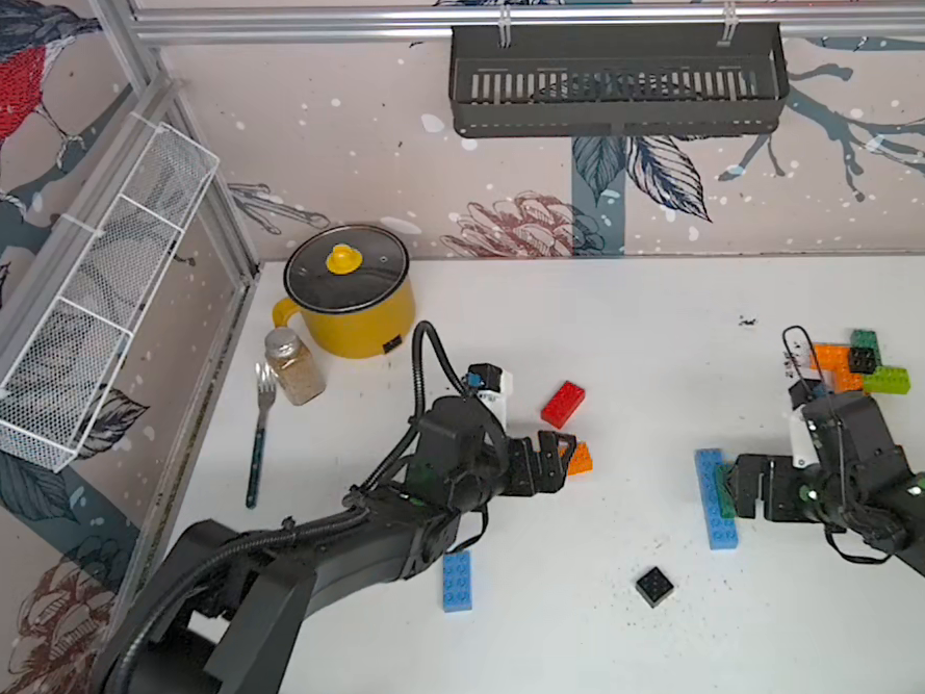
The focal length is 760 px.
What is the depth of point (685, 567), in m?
0.91
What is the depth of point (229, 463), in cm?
99.1
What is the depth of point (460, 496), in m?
0.75
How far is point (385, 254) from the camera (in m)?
1.07
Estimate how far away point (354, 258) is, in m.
1.05
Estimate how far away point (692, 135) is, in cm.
111.7
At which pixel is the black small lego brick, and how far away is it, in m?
(652, 586), 0.870 m
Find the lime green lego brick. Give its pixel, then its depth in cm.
(885, 380), 103.3 cm
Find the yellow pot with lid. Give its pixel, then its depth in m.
(347, 288), 1.111 m
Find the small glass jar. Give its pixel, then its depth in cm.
(299, 378), 102.0 cm
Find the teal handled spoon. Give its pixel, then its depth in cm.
(265, 382), 107.4 cm
